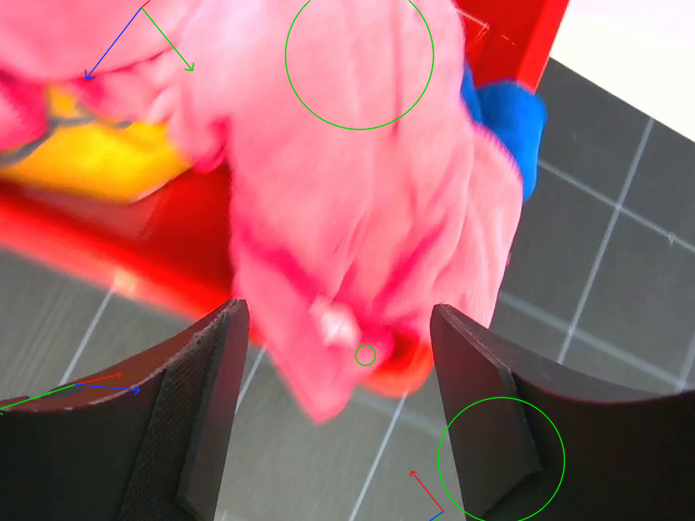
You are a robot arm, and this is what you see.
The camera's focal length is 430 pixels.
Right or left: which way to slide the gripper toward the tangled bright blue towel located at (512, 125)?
right

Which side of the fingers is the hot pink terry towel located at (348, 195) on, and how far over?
4 millimetres to the right

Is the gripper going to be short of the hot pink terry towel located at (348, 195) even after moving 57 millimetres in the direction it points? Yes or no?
yes

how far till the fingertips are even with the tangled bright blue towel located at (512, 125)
126 millimetres

